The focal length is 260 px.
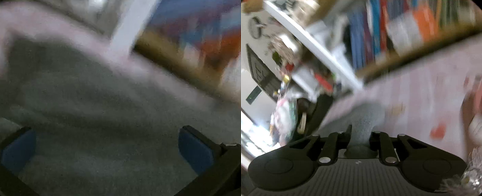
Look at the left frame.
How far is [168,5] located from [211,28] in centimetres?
10.4

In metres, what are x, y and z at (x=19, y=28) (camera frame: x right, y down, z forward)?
(-0.135, -0.090, 0.311)

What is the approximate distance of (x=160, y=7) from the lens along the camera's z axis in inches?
19.44

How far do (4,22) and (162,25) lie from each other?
0.319 meters

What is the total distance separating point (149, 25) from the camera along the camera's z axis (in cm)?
50.9

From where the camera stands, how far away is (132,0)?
413mm

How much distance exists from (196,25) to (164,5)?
3.04 inches

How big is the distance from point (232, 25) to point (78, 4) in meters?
0.328

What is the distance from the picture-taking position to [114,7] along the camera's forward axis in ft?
1.604

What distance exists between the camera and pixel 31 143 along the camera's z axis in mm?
120

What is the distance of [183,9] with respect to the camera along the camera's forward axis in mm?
491

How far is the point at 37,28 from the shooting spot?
0.341 meters

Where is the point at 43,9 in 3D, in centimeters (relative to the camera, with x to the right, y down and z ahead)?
(-13.7, -15.5, 41.8)

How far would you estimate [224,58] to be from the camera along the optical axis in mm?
496

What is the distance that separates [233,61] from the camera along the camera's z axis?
467 millimetres

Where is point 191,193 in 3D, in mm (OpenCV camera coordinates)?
(21, 28, 68)

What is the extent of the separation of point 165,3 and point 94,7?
14.7cm
